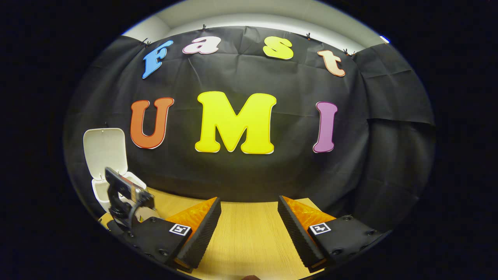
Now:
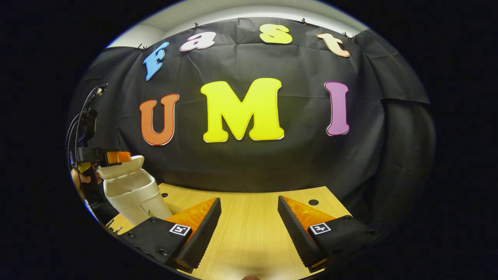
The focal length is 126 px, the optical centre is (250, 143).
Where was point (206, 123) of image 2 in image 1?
[199, 132]
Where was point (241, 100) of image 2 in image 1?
[236, 113]
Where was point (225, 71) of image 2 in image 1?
[224, 82]
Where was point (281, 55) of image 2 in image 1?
[280, 70]
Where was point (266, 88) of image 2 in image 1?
[261, 104]
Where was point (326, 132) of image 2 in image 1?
[312, 149]
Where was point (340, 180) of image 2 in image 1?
[322, 192]
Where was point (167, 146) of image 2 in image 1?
[156, 151]
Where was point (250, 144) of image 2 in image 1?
[240, 156]
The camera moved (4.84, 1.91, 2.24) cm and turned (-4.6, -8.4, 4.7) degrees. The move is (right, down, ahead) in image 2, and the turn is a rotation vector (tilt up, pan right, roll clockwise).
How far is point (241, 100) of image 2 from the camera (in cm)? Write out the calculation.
In image 1: (236, 113)
Lens distortion: too large to triangulate
Depth: about 61.0 cm
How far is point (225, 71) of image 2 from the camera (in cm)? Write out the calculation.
In image 1: (224, 82)
Lens distortion: too large to triangulate
Depth: about 57.8 cm
